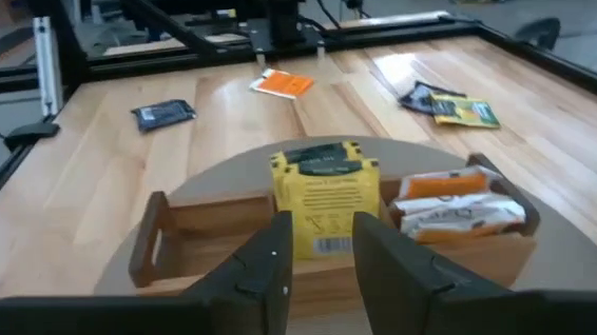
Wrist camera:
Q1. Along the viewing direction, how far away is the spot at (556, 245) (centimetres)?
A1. Around 26.4 cm

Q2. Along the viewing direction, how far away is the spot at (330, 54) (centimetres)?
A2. Around 61.6 cm

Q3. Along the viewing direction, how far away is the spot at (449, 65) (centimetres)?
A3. Around 55.1 cm

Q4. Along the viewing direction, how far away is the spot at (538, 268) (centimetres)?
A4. Around 24.9 cm

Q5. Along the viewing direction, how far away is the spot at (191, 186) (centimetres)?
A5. Around 34.0 cm

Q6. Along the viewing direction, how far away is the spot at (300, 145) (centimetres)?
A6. Around 38.9 cm

